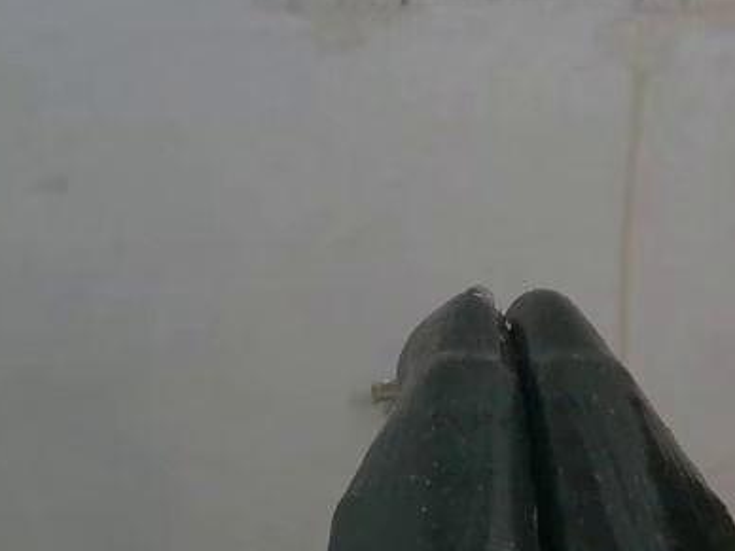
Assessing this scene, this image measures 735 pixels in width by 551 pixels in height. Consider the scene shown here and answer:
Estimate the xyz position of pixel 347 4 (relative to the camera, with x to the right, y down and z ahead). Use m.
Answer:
(-0.015, -0.203, 0.578)

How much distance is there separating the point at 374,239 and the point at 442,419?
23.46 inches

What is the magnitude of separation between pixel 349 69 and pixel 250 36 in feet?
0.26

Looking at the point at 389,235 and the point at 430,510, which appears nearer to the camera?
the point at 430,510

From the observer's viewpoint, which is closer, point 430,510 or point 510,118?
point 430,510

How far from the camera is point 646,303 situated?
654mm

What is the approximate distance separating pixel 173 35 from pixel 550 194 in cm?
32.3

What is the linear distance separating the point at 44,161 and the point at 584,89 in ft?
1.48

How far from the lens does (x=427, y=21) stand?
0.57 meters

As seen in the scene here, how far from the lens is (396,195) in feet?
2.10

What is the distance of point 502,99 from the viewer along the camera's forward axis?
594mm

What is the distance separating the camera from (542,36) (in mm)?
569

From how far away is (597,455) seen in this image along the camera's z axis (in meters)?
0.06

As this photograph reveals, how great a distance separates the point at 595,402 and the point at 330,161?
1.901 feet

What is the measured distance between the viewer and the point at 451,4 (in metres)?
0.57

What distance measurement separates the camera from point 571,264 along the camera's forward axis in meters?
0.65

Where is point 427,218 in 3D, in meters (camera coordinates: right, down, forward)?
(0.050, -0.048, 0.645)

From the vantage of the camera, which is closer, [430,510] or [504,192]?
[430,510]

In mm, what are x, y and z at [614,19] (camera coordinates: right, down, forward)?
(183, -190, 557)

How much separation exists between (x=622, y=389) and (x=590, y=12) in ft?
1.79

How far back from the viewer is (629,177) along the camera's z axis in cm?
60.9
